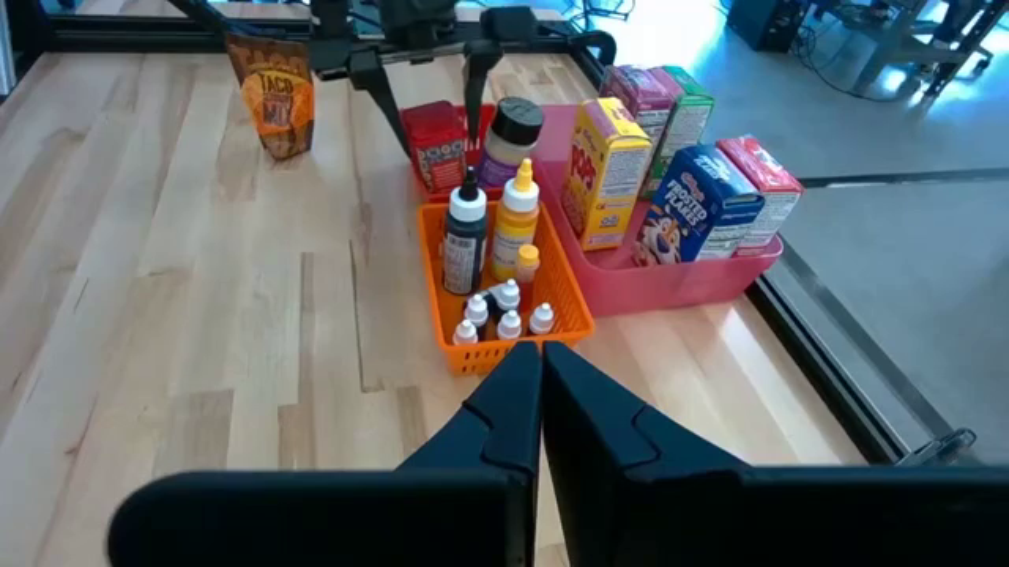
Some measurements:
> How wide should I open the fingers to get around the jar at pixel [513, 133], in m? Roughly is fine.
0.04 m
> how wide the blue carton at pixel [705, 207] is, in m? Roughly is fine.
0.08 m
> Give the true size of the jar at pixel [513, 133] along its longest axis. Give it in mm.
84 mm
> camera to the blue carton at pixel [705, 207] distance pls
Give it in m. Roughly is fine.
0.39 m
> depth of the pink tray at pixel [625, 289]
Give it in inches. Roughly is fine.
17 in
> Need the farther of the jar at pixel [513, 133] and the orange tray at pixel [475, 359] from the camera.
The jar
